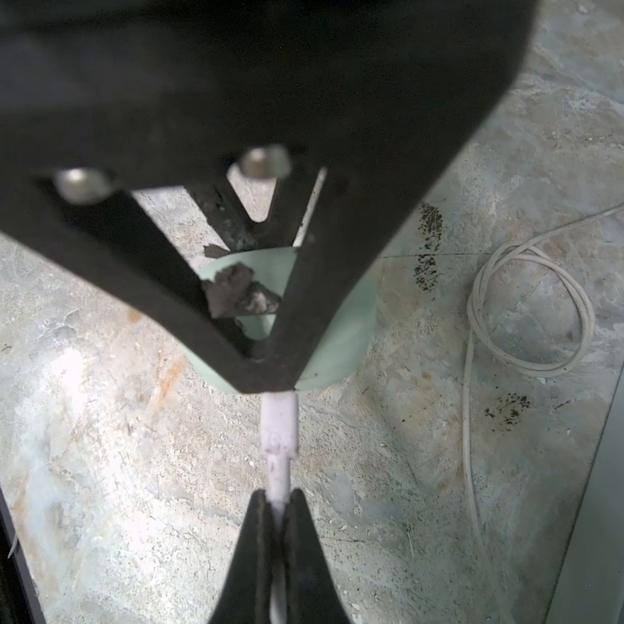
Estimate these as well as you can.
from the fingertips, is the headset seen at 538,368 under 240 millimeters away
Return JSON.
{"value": true}

